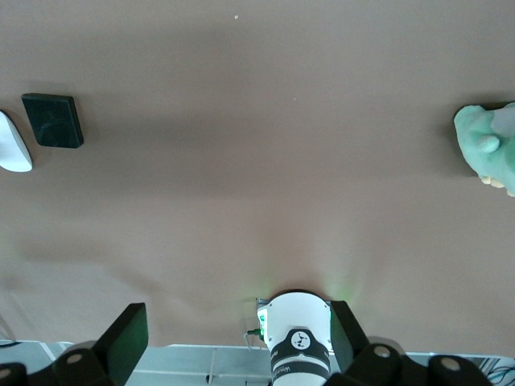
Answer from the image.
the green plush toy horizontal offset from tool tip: 30.9 cm to the right
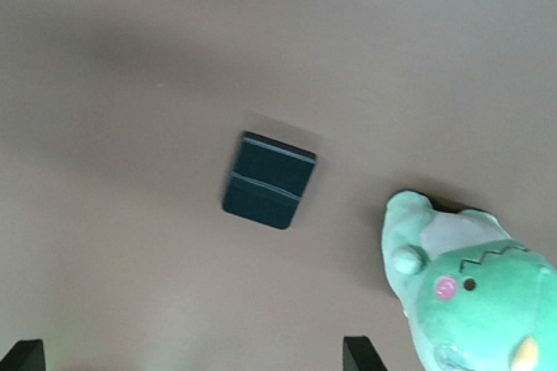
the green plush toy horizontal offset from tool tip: 18.2 cm to the right
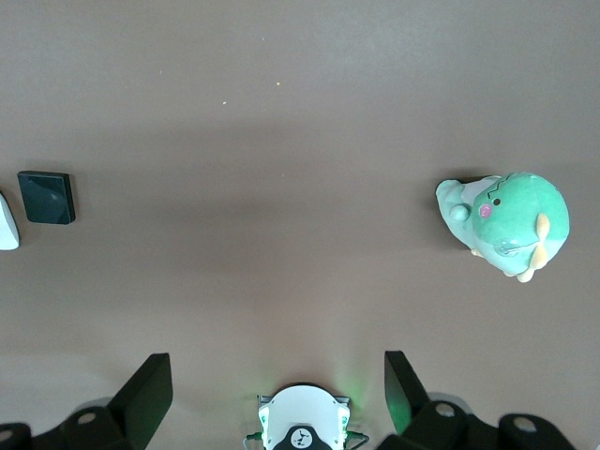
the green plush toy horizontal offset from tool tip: 25.0 cm to the right
